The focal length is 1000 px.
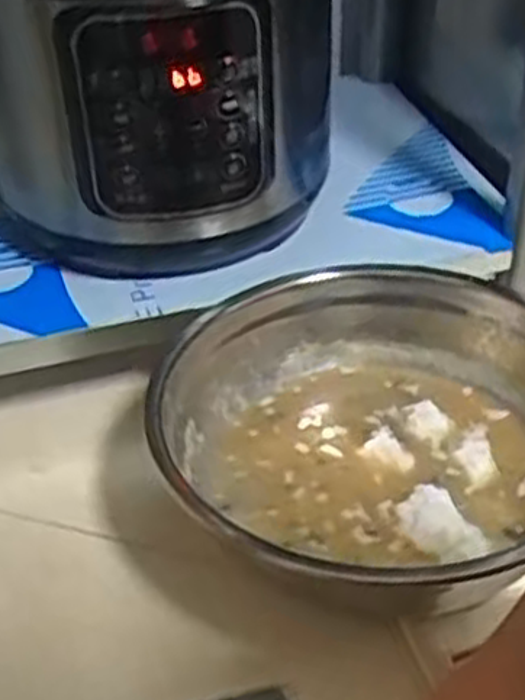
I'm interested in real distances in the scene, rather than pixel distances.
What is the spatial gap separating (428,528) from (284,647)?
118 mm

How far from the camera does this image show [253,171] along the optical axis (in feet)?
2.307

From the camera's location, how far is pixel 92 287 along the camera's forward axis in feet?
2.525

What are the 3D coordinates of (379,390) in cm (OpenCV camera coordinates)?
(8.8, 3.0, 74.9)

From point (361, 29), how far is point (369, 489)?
0.543 metres

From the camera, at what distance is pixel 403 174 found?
2.902 ft

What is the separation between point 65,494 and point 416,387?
27.0 cm

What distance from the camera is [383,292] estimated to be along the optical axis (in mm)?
755

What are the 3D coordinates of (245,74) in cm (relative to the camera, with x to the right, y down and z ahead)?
(-1.1, -18.4, 66.3)

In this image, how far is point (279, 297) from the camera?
0.736 m

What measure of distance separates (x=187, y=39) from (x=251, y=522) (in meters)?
0.313

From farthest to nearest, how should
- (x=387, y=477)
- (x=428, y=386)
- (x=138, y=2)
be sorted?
(x=428, y=386), (x=387, y=477), (x=138, y=2)

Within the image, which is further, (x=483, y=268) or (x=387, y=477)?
(x=483, y=268)

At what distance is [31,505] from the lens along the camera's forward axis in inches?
27.22

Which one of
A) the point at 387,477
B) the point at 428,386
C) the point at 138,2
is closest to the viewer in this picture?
the point at 138,2

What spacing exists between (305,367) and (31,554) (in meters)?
0.243

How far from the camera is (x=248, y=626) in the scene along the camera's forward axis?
1.972 ft

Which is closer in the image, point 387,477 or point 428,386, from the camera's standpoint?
point 387,477

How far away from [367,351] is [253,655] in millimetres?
269

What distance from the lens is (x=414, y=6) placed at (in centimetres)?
104.4

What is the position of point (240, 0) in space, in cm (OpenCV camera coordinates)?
(-1.4, -22.5, 63.7)

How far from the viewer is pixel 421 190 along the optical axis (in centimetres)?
86.2

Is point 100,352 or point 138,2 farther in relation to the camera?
point 100,352
